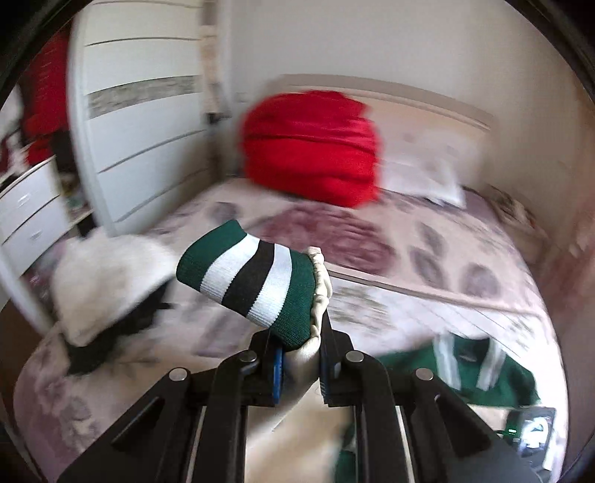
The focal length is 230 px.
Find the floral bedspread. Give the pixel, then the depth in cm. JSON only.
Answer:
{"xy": [372, 238], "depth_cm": 75.0}

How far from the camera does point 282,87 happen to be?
126.7 cm

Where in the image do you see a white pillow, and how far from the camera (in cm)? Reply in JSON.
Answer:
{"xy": [424, 175], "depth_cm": 106.5}

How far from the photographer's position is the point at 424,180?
40.83 inches

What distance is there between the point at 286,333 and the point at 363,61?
1.569 m

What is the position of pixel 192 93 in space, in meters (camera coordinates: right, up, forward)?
(-0.698, 1.039, 1.132)

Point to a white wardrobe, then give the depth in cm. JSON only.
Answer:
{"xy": [145, 123], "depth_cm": 91.8}

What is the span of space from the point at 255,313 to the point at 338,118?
931 millimetres

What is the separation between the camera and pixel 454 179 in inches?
41.35

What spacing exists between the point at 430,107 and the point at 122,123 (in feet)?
5.628

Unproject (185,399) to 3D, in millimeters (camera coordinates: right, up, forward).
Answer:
(-34, -45, 53)

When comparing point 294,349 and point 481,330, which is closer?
point 294,349

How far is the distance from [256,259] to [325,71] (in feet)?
5.072

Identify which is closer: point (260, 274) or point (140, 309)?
point (260, 274)

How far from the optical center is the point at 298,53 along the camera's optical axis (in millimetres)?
1079

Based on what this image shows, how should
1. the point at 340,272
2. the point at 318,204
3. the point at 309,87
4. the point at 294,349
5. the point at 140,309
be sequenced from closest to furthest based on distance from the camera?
the point at 294,349, the point at 140,309, the point at 340,272, the point at 318,204, the point at 309,87

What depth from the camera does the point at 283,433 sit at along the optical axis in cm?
28.7

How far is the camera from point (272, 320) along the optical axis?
0.084 metres

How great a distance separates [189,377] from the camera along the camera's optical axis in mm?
62

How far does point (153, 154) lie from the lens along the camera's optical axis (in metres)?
1.059
